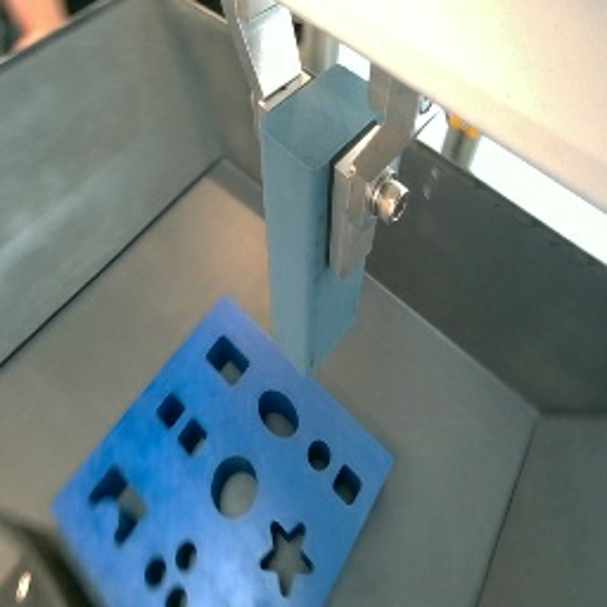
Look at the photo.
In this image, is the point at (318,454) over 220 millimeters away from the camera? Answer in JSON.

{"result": true}

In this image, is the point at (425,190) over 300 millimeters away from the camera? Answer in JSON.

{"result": true}

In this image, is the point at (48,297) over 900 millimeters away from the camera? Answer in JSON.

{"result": false}

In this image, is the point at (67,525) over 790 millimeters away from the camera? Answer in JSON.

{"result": false}

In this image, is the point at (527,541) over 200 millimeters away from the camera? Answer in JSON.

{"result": true}

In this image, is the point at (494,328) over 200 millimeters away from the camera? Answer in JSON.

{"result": true}

